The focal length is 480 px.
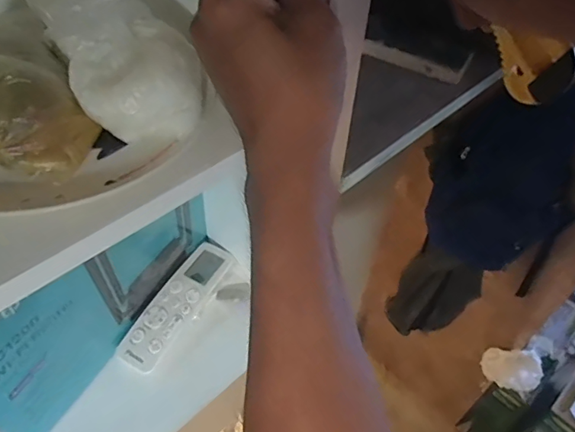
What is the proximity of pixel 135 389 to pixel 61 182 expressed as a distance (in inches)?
14.47

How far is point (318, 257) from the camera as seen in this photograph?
0.776 feet

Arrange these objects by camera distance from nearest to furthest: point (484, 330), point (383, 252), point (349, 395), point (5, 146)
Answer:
point (349, 395) → point (5, 146) → point (484, 330) → point (383, 252)

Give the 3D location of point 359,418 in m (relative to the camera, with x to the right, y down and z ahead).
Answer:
(0.034, 0.094, 0.221)

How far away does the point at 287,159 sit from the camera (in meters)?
0.233

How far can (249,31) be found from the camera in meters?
0.219

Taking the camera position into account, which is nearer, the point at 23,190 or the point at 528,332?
the point at 23,190

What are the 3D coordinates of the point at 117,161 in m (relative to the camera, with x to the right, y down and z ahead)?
(-0.107, -0.034, 0.303)

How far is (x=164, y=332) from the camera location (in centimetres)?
54.0

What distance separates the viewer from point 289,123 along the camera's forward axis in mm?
231

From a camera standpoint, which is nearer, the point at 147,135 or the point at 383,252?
the point at 147,135

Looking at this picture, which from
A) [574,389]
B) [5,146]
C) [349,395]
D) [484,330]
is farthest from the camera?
[484,330]

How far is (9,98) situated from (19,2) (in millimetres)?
207

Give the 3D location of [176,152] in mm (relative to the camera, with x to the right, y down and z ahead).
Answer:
(-72, -41, 313)

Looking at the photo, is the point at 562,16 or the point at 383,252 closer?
the point at 562,16

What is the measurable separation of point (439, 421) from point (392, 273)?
72.1cm

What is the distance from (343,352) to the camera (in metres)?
0.229

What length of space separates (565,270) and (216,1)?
1.362m

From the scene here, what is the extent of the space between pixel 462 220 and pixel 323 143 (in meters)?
1.020

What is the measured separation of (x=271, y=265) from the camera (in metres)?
0.228

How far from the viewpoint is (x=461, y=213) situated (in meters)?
1.163

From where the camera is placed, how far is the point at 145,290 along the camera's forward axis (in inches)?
22.27

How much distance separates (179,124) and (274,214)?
11.7cm
